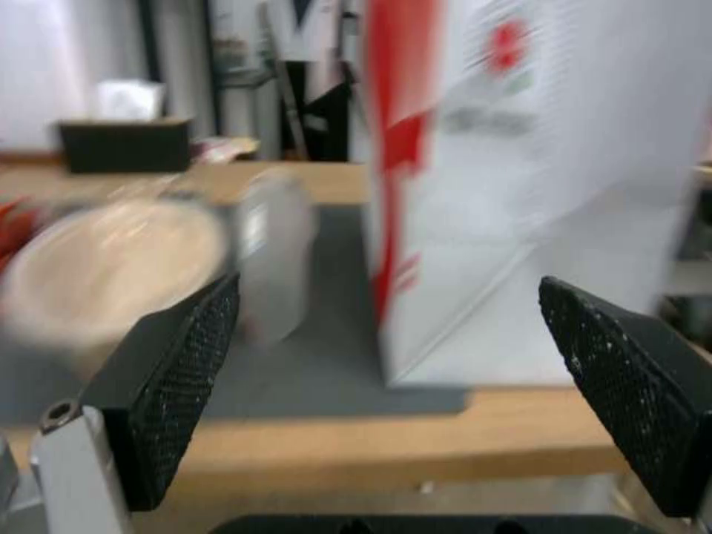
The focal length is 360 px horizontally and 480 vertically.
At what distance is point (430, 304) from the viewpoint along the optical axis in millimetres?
253

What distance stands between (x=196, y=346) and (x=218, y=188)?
24.30 inches

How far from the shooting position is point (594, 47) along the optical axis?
206 mm

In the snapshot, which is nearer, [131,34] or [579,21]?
[579,21]

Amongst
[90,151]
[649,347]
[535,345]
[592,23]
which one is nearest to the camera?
[649,347]

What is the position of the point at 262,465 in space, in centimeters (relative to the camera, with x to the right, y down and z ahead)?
(-5.8, 9.3, 22.1)

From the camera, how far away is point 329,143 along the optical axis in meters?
2.46

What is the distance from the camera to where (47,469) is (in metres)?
0.06

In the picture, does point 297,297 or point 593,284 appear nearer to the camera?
point 593,284

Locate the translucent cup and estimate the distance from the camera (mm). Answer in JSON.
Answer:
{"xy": [270, 252], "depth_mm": 325}

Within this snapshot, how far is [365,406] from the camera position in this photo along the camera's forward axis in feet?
0.86

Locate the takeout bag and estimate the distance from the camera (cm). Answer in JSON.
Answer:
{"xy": [520, 185], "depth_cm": 23.0}

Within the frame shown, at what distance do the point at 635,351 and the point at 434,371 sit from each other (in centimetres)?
19.4

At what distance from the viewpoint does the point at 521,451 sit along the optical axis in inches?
9.44

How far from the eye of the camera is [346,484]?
22.5 cm

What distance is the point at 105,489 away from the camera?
6.1cm

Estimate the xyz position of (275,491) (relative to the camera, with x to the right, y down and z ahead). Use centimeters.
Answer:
(-5.1, 10.7, 22.3)

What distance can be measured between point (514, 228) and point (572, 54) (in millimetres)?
83

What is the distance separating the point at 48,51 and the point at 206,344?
89.4cm
